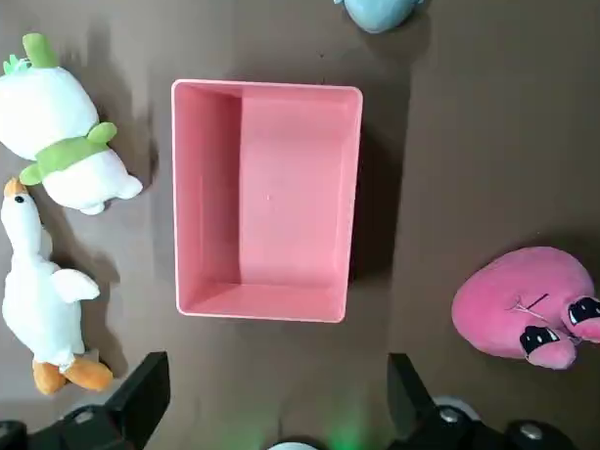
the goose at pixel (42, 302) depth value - 57cm
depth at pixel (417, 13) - 54cm
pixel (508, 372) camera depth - 66cm
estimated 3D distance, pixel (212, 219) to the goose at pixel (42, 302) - 29cm
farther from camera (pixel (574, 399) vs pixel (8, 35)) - pixel (574, 399)
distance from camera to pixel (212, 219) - 59cm
